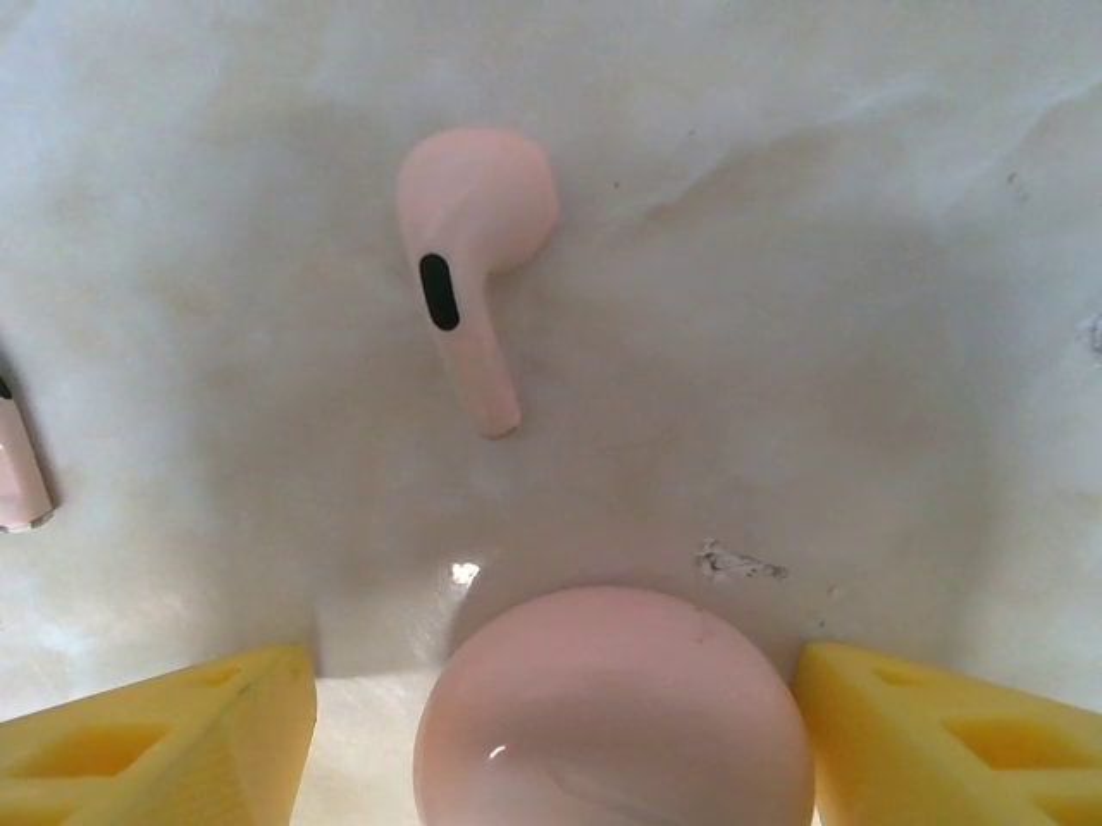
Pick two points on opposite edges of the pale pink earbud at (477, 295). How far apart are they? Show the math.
Physical size ≈ 3.2 cm
Edge pixels: (477, 128), (477, 425)
Apparent size = 425 - 128 = 297 px
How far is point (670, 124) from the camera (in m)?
0.072
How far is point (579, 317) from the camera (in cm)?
7.9
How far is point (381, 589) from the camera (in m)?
0.093
